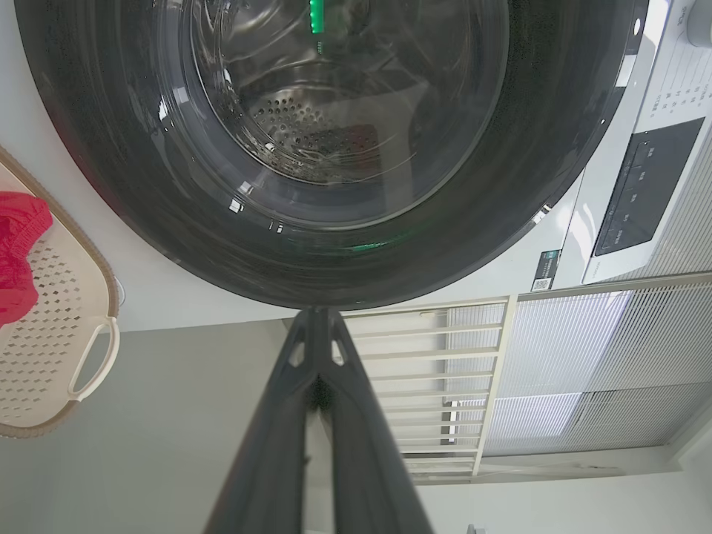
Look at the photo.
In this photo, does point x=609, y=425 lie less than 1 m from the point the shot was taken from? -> no
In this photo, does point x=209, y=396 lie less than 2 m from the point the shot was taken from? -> yes
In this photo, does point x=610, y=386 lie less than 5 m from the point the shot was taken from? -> yes
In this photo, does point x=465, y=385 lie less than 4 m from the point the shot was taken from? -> yes
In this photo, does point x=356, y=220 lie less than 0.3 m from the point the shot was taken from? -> no
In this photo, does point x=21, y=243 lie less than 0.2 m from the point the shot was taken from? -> no
